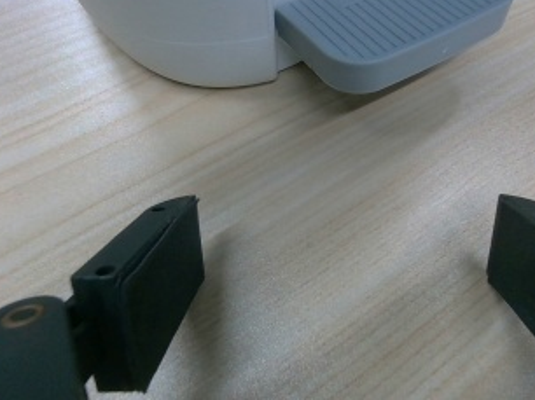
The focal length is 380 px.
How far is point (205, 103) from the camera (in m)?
0.136
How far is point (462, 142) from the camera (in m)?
0.130
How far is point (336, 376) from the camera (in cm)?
9.4
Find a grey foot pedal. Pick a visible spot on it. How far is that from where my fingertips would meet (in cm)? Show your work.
Where the fingertips would meet: at (348, 215), depth: about 11.4 cm
Grey foot pedal: at (392, 28), depth: about 10.8 cm
Forward = object depth - fingertip depth = 10.8 - 11.4 = -0.6 cm
Right of the fingertips: about 1.2 cm
Down from the fingertips: about -5.4 cm
Straight-line distance = sqrt(forward^2 + right^2 + down^2) = sqrt((-0.6)^2 + 1.2^2 + (-5.4)^2) = 5.6 cm
